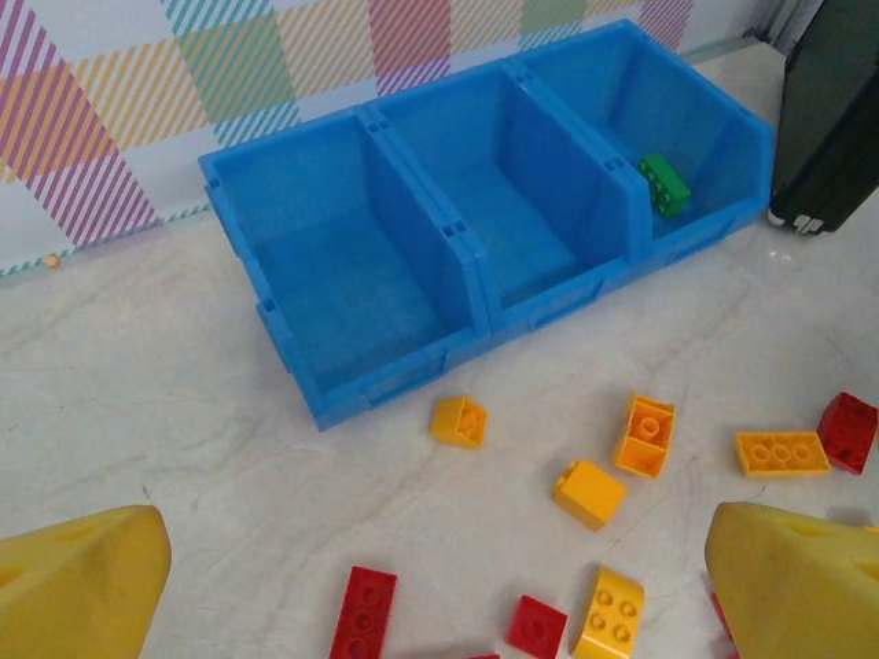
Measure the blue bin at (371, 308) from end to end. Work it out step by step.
Actual span ≈ 24.5 cm
Edge pixels: (293, 131), (413, 387)
Span in the image = √((413 - 293)² + (387 - 131)²) = 283 px
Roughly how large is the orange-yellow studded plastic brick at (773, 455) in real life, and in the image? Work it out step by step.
Actual span ≈ 6.6 cm
Edge pixels: (739, 455), (824, 455)
Span in the image = 824 - 739 = 85 px
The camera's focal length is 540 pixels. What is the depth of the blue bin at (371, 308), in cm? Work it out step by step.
Distance = focal length · actual span / span in the image = 540 · 24.5 / 283 = 46.7 cm
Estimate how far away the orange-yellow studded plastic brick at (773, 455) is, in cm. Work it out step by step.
Distance = focal length · actual span / span in the image = 540 · 6.6 / 85 = 41.9 cm
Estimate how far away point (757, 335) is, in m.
0.490
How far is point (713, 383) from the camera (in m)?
0.465
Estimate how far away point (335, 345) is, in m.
0.482
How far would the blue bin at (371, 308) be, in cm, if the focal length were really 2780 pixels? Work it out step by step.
Distance = focal length · actual span / span in the image = 2780 · 24.5 / 283 = 240.7 cm
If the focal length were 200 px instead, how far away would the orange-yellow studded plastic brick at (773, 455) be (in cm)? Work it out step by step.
Distance = focal length · actual span / span in the image = 200 · 6.6 / 85 = 15.5 cm
